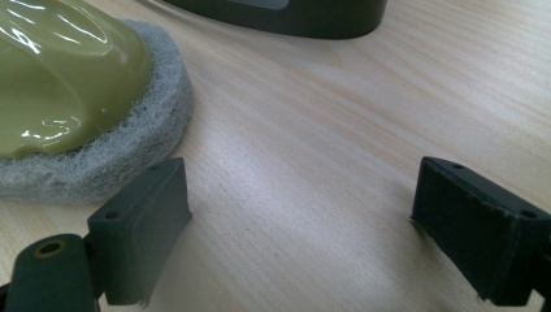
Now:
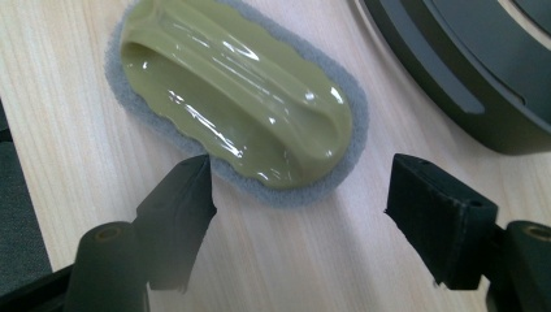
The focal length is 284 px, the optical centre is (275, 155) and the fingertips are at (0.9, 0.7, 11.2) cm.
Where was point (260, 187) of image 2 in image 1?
[44, 161]
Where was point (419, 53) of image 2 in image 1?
out of view
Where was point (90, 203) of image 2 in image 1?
out of view
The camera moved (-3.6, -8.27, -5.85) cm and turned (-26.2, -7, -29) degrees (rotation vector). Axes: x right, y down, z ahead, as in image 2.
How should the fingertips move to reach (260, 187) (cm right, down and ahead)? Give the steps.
In image 1: (44, 161)
Lens distortion: small
Corrected for the turn = (44, 161) rotated by (26.2, 7, 29) degrees = (120, -89)
Parallax in y = -89 - 187 = -276 px
Pixels from centre = -89 - 155 = -244 px
Depth = (focal length × move down - pixels from centre × move ahead) / parallax = (284 × (-8.27) - (-244) × (-5.85)) / (-276) = (-2348.68 - 1427.4) / (-276) = -3776.08 / (-276) = 13.7 cm
Right of the camera = (x - centre x) × depth / focal length = (260 - 275) × 13.7 / 284 = -0.7 cm
Down from the camera = (y - centre y) × depth / focal length = (187 - 155) × 13.7 / 284 = 1.5 cm
Offset = (right, down, depth) - fingertips = (-0.7, 1.5, 13.7) - (0.9, 0.7, 11.2) = (-1.6, 0.8, 2.5) cm
Would the fingertips close on that exact spot? no
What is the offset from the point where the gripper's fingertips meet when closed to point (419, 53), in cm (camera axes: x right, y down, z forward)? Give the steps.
In image 1: out of view, so can't triangulate
Depth ≈ 14.7 cm
Right of the camera = (x - centre x) × depth / focal length = (419 - 275) × 14.7 / 284 = 7.5 cm
Down from the camera = (y - centre y) × depth / focal length = (53 - 155) × 14.7 / 284 = -5.3 cm
Offset = (right, down, depth) - fingertips = (7.5, -5.3, 14.7) - (0.9, 0.7, 11.2) = (6.6, -6.0, 3.5) cm
Would the fingertips close on that exact spot? no
